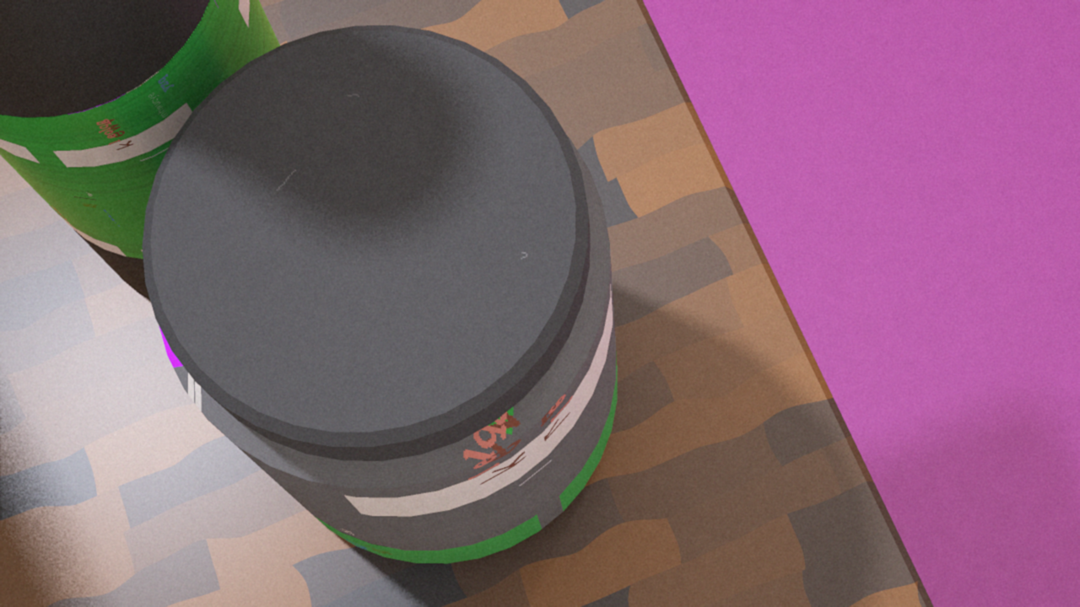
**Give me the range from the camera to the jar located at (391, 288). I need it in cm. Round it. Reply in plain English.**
Somewhere near 27 centimeters.

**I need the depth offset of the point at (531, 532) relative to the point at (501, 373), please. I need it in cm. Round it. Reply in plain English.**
It's 10 centimeters farther away.

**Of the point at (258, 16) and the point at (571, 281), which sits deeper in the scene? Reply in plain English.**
The point at (258, 16), I'd say.

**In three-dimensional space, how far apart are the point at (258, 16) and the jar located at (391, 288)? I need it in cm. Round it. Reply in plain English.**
I'd say 8 centimeters.

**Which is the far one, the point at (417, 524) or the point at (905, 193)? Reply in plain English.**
Looks like the point at (905, 193).

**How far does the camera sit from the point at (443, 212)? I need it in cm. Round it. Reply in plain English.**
Depth: 27 centimeters.

